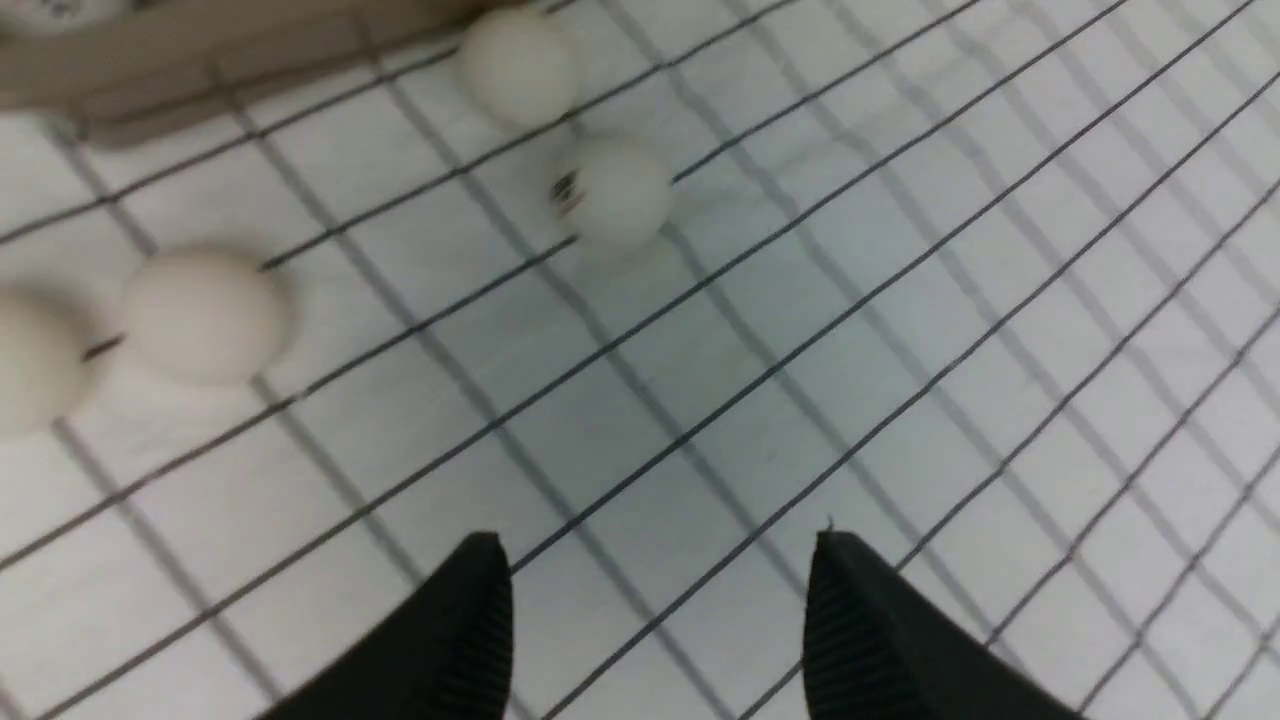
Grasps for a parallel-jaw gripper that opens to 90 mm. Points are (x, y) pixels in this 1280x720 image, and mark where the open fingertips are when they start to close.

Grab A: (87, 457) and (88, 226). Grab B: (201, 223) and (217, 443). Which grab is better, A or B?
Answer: B

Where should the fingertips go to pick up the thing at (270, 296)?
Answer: [[86, 358], [325, 306]]

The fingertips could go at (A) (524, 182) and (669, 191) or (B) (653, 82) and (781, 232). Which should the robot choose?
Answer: A

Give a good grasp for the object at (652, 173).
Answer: [[540, 164], [669, 247]]

